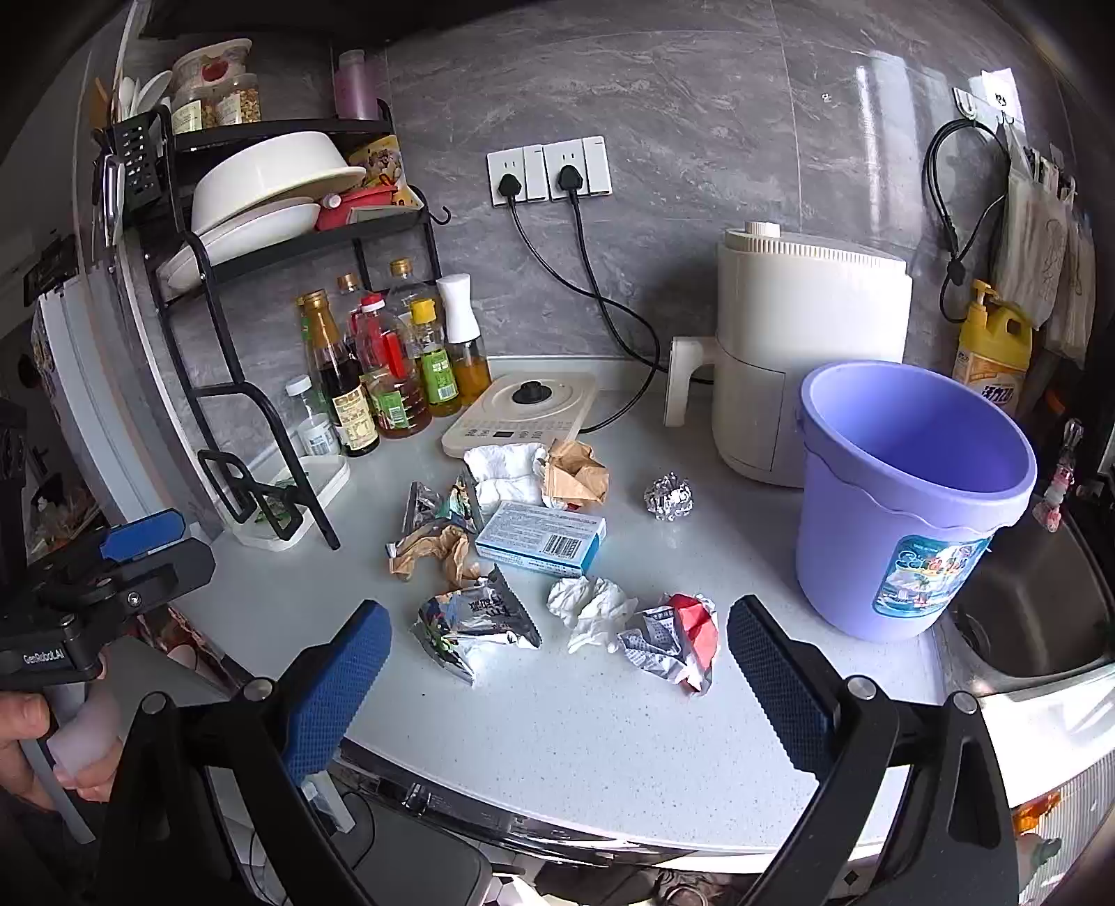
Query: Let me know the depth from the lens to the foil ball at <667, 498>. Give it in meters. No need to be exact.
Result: roughly 0.39 m
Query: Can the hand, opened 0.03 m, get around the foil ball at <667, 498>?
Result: no
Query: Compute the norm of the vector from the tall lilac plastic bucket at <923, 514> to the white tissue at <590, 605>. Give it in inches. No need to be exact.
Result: roughly 10 in
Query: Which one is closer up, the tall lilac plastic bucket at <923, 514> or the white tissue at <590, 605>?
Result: the tall lilac plastic bucket
